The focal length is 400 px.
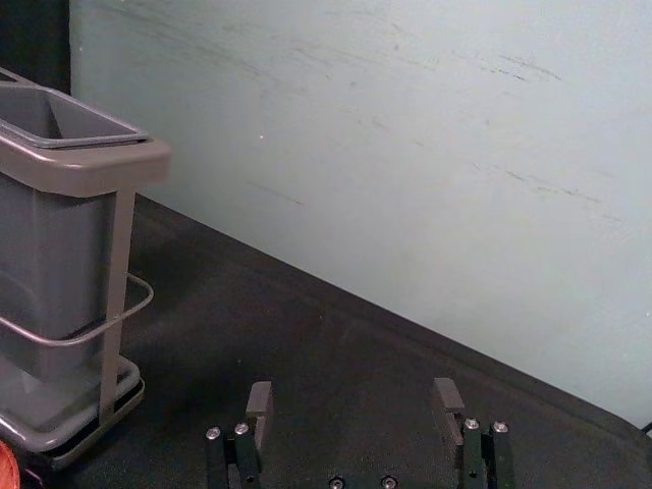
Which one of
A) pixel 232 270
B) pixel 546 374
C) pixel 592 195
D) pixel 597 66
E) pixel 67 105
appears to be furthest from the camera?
pixel 546 374

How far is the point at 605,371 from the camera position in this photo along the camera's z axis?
686 mm

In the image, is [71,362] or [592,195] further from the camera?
[592,195]

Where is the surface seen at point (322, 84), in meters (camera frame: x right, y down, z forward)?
(-0.005, -0.264, 0.654)

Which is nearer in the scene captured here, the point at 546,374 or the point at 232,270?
the point at 232,270

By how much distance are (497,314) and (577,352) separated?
0.147m

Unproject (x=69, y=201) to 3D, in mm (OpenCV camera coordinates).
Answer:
(-99, -17, 154)

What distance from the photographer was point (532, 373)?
2.397 ft

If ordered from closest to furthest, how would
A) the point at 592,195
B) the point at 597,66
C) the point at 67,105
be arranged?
the point at 67,105, the point at 597,66, the point at 592,195

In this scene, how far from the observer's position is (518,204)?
629mm

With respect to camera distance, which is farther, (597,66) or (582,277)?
(582,277)

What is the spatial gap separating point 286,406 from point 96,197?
0.600 feet

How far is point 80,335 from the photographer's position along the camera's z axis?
7.36 inches

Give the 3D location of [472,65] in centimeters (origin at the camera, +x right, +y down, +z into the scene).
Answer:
(21.2, -26.0, 57.6)

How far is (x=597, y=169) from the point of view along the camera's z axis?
57.6 centimetres

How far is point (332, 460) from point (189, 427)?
0.091 metres

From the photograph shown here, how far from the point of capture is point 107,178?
0.149 meters

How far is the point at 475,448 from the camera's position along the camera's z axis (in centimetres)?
12.2

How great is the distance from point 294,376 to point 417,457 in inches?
3.95

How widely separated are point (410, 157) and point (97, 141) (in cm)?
55.7

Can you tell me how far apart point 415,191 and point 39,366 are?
0.582m

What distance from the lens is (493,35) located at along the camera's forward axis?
553mm

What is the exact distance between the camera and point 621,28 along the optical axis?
0.506m
